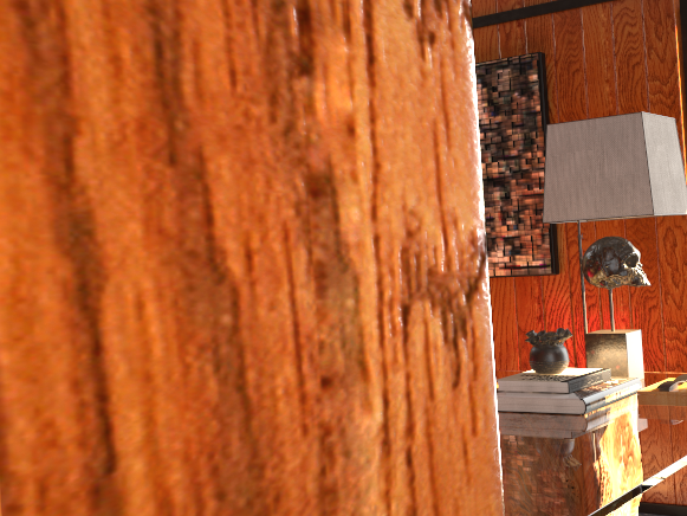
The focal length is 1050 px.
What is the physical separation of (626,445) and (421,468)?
1.93 m

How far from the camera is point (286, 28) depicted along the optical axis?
20cm

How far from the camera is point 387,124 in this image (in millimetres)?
230

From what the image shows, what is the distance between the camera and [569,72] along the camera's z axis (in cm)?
407

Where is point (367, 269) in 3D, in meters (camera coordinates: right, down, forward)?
(0.01, 0.00, 0.22)

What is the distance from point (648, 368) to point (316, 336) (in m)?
3.93

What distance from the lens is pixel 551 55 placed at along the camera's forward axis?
411cm

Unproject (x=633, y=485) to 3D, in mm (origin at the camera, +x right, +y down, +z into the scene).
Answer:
(474, 372, 1726)

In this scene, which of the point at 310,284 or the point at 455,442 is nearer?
the point at 310,284

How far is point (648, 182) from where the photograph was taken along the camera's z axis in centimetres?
275

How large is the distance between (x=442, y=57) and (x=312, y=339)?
85 millimetres

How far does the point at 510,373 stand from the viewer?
3.30 meters

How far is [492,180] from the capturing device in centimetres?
422

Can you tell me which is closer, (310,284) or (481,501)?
(310,284)

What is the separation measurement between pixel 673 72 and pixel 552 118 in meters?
0.49

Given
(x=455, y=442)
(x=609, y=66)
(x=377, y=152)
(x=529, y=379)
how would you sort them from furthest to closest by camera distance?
1. (x=609, y=66)
2. (x=529, y=379)
3. (x=455, y=442)
4. (x=377, y=152)

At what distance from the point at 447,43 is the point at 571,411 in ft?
7.53

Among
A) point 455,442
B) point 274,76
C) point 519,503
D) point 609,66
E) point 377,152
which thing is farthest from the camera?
point 609,66

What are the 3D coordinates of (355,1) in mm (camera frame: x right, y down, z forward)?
(3, -54, 222)

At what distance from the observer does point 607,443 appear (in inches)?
82.4

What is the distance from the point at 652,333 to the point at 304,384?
391 cm

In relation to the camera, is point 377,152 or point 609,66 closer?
point 377,152

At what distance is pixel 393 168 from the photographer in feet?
0.76
